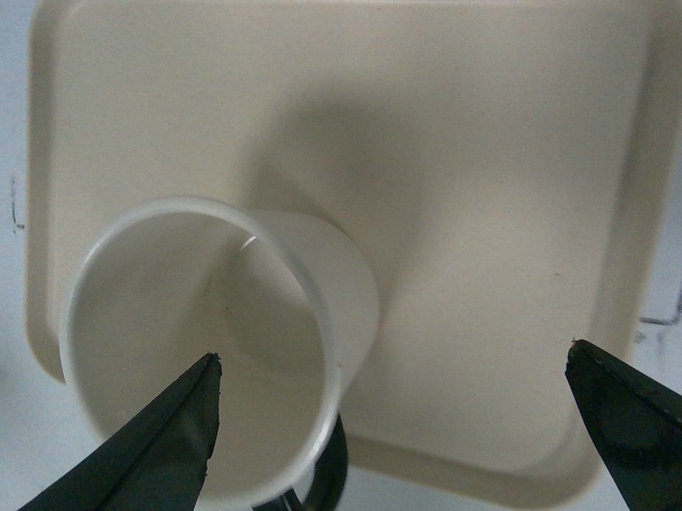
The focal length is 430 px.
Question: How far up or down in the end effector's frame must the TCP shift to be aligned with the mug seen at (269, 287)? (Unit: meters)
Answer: Down 0.05 meters.

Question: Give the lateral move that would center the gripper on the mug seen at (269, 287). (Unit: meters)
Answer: Left 0.04 meters.

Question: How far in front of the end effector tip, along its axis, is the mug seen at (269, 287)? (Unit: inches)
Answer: 4 inches.

